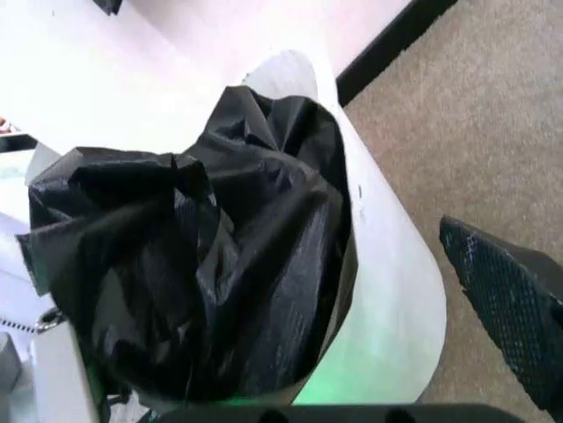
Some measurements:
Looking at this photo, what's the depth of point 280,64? ~280 millimetres.
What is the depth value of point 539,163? ~312 millimetres.
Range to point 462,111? ~404 millimetres.
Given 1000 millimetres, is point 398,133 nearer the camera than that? Yes.
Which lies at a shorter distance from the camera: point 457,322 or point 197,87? Point 457,322.
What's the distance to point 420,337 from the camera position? ~284 millimetres.
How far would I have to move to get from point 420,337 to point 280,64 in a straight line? ~249 millimetres.
